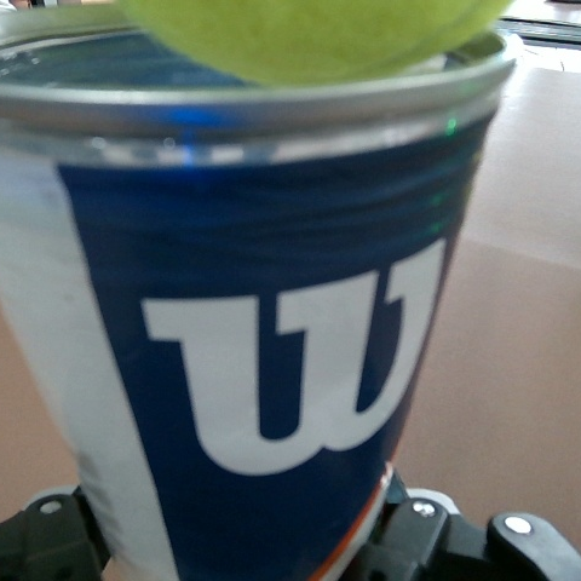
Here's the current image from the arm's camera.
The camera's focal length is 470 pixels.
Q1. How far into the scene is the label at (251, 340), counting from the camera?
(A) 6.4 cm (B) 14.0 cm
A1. A

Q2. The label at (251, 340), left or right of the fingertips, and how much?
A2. 0.7 cm to the right

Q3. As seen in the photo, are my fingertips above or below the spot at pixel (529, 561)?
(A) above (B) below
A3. A

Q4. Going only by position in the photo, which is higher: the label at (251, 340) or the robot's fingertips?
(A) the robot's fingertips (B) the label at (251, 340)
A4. B

